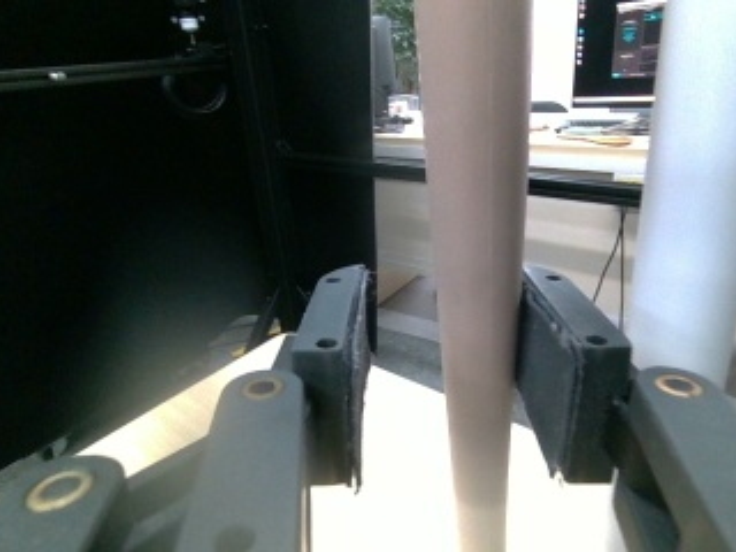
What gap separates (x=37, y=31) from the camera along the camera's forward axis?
1.154 metres

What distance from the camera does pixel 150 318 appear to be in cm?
155.3

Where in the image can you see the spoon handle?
(474, 231)

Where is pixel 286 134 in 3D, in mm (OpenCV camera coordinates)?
(-246, -432, 1540)

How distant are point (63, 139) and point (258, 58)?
1.821 feet

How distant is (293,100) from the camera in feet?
4.846

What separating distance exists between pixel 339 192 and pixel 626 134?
82.2 centimetres

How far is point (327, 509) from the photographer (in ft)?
1.487

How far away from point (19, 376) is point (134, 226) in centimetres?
47.3

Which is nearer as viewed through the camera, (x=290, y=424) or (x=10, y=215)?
(x=290, y=424)

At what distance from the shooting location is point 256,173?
160.8cm

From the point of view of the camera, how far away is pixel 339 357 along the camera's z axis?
3.07 inches

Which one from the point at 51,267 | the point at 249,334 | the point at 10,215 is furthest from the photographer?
the point at 249,334

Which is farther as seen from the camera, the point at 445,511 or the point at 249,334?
the point at 249,334

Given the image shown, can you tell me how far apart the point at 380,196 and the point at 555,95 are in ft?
2.330

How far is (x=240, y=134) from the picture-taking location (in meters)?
1.620

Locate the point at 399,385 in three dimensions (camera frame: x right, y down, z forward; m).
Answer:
(0.039, 0.133, 0.607)

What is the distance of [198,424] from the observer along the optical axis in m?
0.581
